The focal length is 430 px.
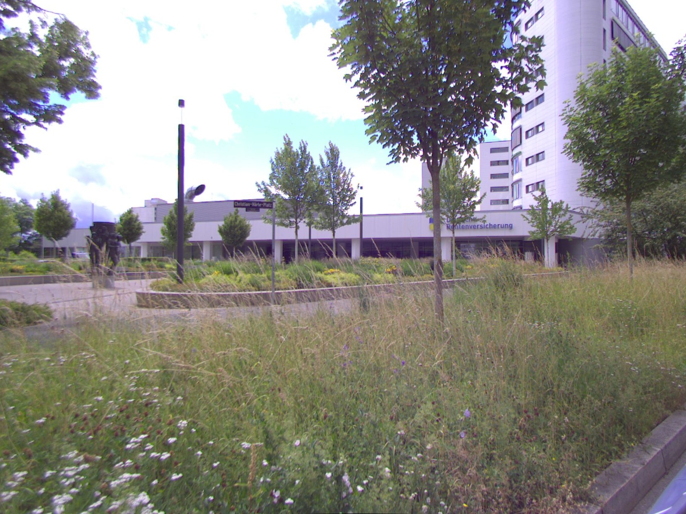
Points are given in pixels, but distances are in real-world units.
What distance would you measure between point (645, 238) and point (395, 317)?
57.6ft

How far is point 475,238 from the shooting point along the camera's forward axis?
1904 inches

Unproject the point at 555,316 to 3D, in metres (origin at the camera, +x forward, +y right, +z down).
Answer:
(6.27, 3.19, 0.86)

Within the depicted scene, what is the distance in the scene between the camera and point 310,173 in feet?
65.1

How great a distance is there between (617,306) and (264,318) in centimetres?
579

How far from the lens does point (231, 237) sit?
4263 cm

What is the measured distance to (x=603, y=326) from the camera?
239 inches

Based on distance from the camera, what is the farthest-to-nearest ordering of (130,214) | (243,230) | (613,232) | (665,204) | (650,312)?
(243,230) → (130,214) → (613,232) → (665,204) → (650,312)

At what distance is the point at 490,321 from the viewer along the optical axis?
22.9 feet

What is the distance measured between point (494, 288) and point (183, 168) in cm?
1048

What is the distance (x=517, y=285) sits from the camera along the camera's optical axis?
8.56 metres

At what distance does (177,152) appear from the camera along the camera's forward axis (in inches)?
538

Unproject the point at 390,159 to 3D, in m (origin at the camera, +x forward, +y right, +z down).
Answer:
(6.16, 0.70, -1.36)

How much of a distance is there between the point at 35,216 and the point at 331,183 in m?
22.8

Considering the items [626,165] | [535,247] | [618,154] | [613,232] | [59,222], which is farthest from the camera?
[535,247]

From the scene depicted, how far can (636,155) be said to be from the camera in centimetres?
1111

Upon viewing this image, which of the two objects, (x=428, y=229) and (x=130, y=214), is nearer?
(x=130, y=214)

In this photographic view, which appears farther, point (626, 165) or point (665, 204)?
point (665, 204)

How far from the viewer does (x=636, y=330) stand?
6152 millimetres

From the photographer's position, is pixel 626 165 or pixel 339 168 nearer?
pixel 626 165

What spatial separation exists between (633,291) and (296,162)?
15404 millimetres

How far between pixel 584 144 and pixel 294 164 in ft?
40.6

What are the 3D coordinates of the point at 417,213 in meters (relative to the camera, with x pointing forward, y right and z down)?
(43.49, 7.69, -4.29)
